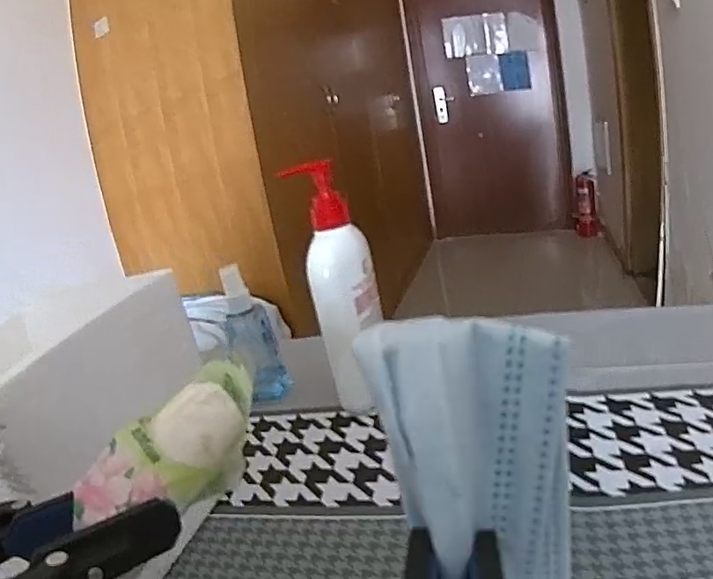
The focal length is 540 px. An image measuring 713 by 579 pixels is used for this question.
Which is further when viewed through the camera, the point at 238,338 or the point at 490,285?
the point at 490,285

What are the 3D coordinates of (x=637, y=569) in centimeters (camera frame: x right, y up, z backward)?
(13.9, -13.7, -21.6)

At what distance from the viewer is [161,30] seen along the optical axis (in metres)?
1.41

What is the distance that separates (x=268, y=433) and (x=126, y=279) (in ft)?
0.57

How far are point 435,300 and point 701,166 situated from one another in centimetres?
159.3

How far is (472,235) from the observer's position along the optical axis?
3939 millimetres

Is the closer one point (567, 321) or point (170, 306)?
point (170, 306)

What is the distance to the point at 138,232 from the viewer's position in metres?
1.66

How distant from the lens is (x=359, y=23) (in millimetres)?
2530

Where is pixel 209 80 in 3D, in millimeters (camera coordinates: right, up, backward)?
(-429, 607, -1427)

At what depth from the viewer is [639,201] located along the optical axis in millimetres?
2476

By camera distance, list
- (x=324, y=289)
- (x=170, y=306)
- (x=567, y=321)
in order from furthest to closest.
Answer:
(x=567, y=321)
(x=324, y=289)
(x=170, y=306)

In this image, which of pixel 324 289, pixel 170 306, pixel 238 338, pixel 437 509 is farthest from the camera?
pixel 238 338

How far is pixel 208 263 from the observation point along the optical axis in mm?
1630

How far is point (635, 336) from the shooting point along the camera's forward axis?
17.82 inches

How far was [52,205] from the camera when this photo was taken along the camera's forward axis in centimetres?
142.4

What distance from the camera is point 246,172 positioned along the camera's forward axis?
1.50m

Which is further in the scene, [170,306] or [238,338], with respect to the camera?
[238,338]

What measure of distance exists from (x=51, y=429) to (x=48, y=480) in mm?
25

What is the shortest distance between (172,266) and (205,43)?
2.281 ft

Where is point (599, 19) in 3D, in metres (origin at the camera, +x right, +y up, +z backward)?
(1.249, 1.605, -2.564)

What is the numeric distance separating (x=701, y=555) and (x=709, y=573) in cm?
1.3

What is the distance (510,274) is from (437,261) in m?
0.57
